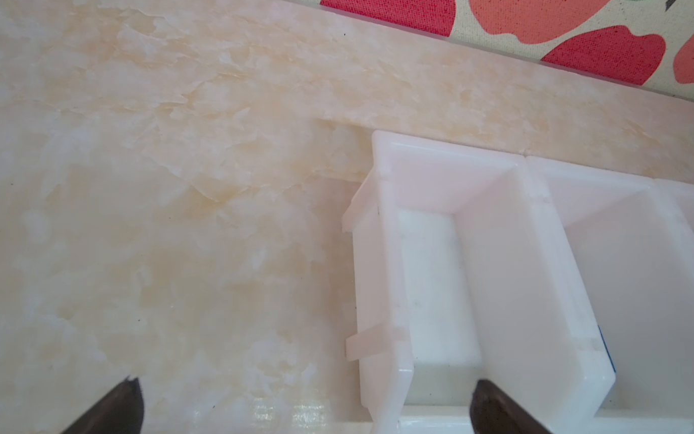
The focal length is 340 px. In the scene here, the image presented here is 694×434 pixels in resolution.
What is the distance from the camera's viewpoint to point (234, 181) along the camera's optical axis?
0.881 feet

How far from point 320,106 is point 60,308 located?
25.9 centimetres

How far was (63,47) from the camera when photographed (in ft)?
0.873

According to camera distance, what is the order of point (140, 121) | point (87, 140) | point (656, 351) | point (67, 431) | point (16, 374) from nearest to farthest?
point (67, 431), point (16, 374), point (87, 140), point (140, 121), point (656, 351)

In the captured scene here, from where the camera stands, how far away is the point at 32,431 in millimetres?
168

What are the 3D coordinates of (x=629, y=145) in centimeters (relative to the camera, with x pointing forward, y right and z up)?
(46.9, 34.8, 8.5)

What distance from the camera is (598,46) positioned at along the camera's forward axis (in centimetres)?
52.5

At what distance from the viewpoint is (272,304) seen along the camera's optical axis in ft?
0.787

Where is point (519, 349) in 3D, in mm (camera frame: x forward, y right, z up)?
(246, 112, -82)

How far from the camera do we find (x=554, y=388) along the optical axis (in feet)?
0.722

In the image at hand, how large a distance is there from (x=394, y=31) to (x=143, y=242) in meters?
0.365

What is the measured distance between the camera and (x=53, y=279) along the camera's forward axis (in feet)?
0.649

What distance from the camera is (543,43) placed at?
1.682 ft

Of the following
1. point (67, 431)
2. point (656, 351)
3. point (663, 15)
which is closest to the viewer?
point (67, 431)

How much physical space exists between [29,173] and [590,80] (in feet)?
2.139

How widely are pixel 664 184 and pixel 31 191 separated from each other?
19.12 inches

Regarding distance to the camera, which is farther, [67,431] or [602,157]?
[602,157]

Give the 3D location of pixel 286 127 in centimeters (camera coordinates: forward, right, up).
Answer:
(30.9, -5.9, 7.8)

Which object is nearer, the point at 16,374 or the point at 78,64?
the point at 16,374

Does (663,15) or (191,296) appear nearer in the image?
(191,296)

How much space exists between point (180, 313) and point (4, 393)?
0.320ft

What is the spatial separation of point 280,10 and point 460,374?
38.2 cm

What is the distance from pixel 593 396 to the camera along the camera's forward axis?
21.1 cm
